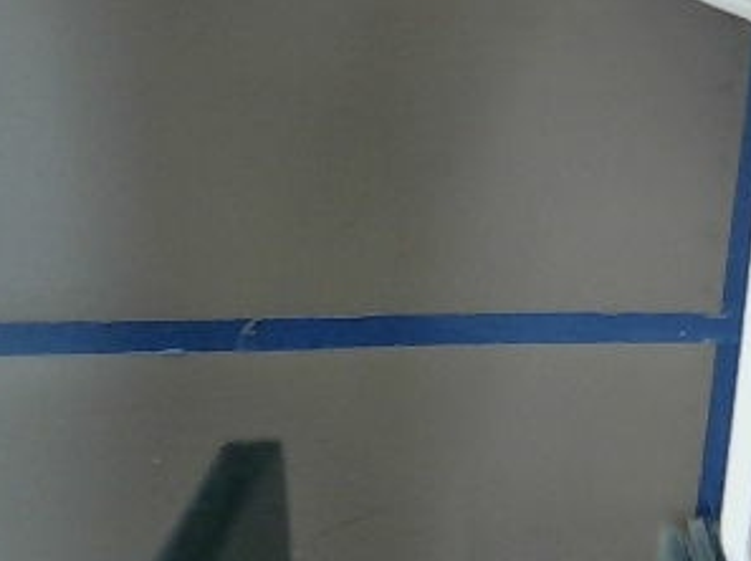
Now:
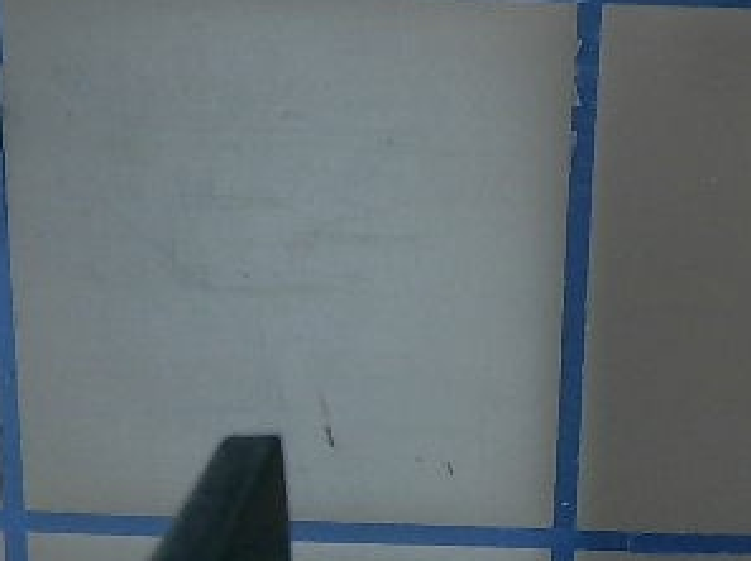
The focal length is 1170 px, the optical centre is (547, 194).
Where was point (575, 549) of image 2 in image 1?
out of view
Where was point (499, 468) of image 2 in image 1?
out of view
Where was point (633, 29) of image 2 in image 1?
out of view
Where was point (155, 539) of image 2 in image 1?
out of view
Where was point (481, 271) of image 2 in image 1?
out of view
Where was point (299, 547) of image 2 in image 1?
out of view
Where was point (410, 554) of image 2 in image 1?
out of view
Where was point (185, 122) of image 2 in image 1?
out of view
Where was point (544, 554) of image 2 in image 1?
out of view
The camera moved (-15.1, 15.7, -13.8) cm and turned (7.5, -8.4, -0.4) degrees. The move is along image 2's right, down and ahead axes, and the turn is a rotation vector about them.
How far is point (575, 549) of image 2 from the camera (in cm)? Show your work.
In image 1: out of view, so can't triangulate
Depth ≈ 49.0 cm
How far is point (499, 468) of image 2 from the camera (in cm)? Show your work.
In image 1: out of view, so can't triangulate
Depth ≈ 48.5 cm
